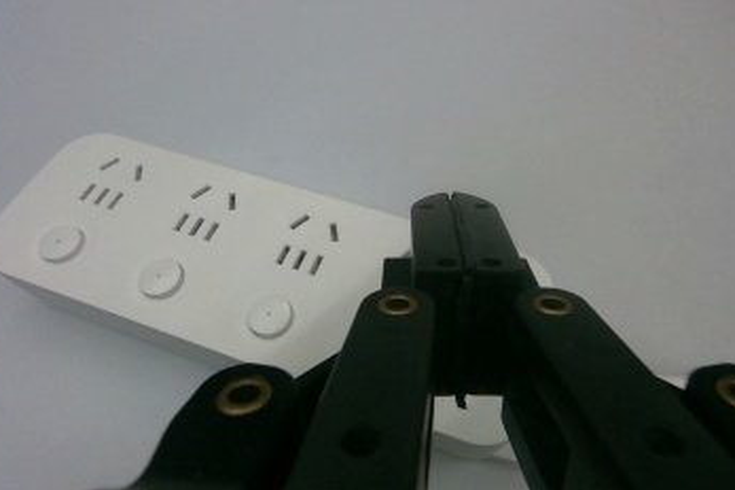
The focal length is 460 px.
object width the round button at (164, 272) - 0.6 in.
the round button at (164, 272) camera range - 6.3 in.
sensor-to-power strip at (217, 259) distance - 6.5 in.
